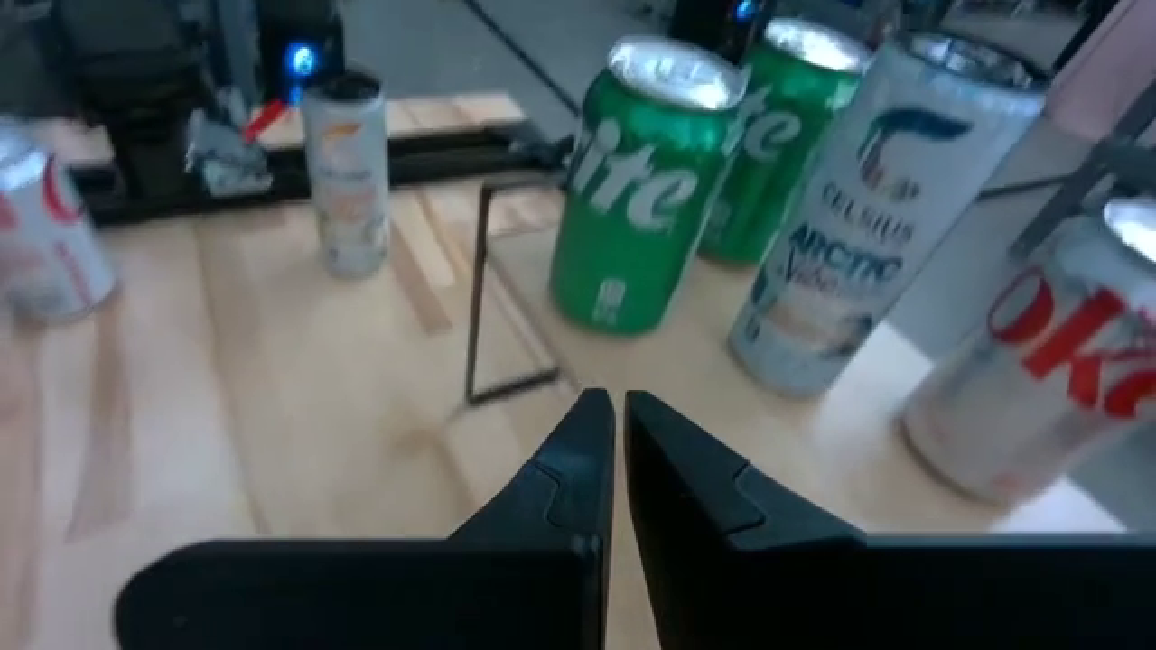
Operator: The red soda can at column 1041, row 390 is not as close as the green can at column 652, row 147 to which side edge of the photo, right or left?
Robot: left
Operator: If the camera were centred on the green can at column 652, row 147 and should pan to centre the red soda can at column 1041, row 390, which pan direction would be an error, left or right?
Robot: left
